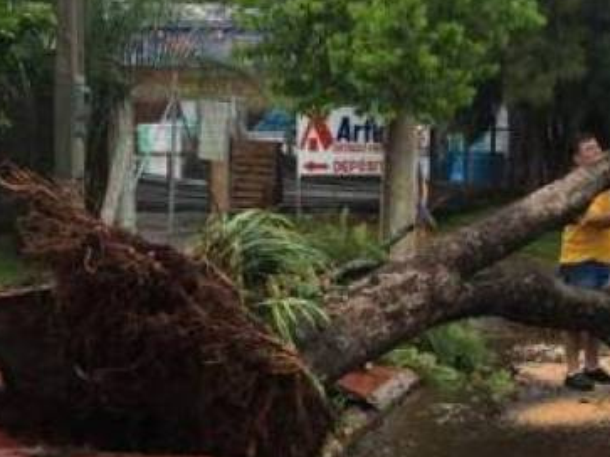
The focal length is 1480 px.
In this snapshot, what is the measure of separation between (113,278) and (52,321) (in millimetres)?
644

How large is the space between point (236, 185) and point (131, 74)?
743 centimetres

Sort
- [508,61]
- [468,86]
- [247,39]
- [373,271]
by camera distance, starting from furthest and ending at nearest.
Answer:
[508,61] > [247,39] > [468,86] > [373,271]

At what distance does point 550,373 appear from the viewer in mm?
11919

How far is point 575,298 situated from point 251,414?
3.62 metres

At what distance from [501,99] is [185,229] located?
819 cm

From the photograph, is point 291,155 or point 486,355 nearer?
point 486,355

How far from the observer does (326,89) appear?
15.1 meters

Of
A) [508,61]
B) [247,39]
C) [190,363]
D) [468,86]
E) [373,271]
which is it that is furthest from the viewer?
[508,61]

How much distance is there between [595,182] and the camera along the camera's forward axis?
11218mm

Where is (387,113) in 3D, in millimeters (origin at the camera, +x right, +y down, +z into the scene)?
(827, -1156, 14843)

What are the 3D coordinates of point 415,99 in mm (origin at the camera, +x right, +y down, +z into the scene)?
(1095, -1270, 14588)

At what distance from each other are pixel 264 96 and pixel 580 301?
297 inches

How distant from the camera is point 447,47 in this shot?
1422 centimetres

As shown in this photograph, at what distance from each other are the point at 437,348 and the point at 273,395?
377 cm

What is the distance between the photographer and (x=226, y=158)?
20.8 m

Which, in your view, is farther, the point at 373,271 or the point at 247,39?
the point at 247,39

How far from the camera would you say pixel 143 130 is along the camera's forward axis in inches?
775

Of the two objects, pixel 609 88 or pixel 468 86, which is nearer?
pixel 468 86

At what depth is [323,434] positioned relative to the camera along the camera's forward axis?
7.95 m

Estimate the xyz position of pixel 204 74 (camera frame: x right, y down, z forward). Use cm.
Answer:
(-124, -189, 1822)

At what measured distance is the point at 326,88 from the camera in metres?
15.1

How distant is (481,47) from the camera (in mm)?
14474
